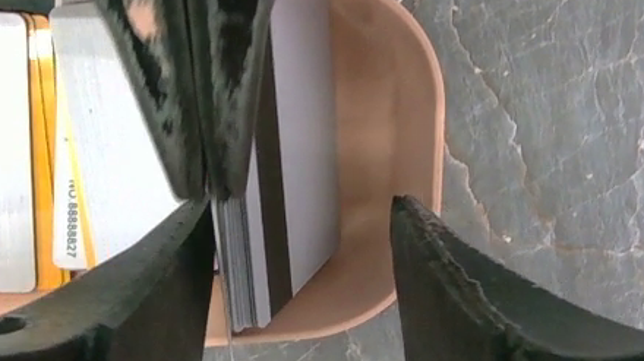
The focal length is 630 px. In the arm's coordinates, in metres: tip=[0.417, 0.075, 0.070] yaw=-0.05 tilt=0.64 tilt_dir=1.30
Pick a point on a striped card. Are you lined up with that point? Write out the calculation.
Striped card: at (300, 120)
Where the gripper would land if it went straight down: (267, 124)
Error right in the picture ≈ 0.008 m
Error up in the picture ≈ 0.006 m
Picture right, in the arm's axes = (cos(yaw), sin(yaw)) = (cos(-0.05), sin(-0.05)) = (0.999, -0.050)
Picture up, in the arm's axes = (-sin(yaw), cos(yaw)) = (0.050, 0.999)
Move = error right · picture right + error up · picture up = 0.008 · (0.999, -0.050) + 0.006 · (0.050, 0.999) = (0.008, 0.006) m
Target = tip + move = (0.417, 0.075) + (0.008, 0.006) = (0.425, 0.081) m
Length of the move = √(0.008² + 0.006²) = 0.010 m
Lined up (within 0.02 m)? 0.010 < 0.02, so yes
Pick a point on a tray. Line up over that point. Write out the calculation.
Tray: at (395, 104)
Where the gripper would land if it went straight down: (267, 124)
Error right in the picture ≈ 0.041 m
Error up in the picture ≈ 0.008 m
Picture right, in the arm's axes = (cos(yaw), sin(yaw)) = (cos(-0.05), sin(-0.05)) = (0.999, -0.050)
Picture up, in the arm's axes = (-sin(yaw), cos(yaw)) = (0.050, 0.999)
Move = error right · picture right + error up · picture up = 0.041 · (0.999, -0.050) + 0.008 · (0.050, 0.999) = (0.041, 0.006) m
Target = tip + move = (0.417, 0.075) + (0.041, 0.006) = (0.458, 0.081) m
Length of the move = √(0.041² + 0.006²) = 0.041 m
Lined up before moving (within 0.02 m)? 0.041 ≥ 0.02, so no
